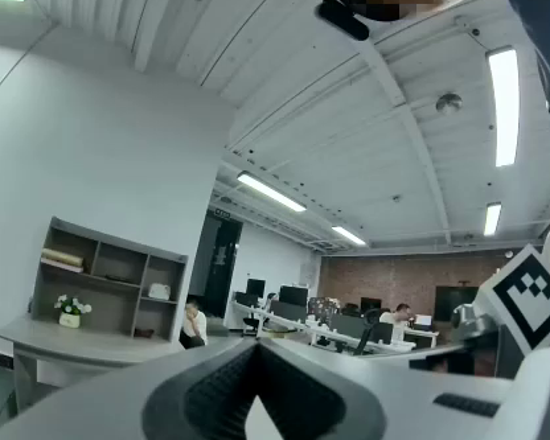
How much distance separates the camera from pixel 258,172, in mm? In camera coordinates, pixel 258,172 has a depth of 2830 millimeters.
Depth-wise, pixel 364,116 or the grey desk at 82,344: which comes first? In the depth comparison of pixel 364,116 and the grey desk at 82,344, the closer one is the grey desk at 82,344.
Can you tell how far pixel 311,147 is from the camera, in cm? The camera sees pixel 311,147 at a depth of 229.5 centimeters.
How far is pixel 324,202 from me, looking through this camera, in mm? Pixel 324,202 appears at a camera distance of 3586 millimeters.
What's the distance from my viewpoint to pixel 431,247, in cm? Pixel 431,247 has a depth from the camera of 400.2 centimeters.
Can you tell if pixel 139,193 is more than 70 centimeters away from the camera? yes
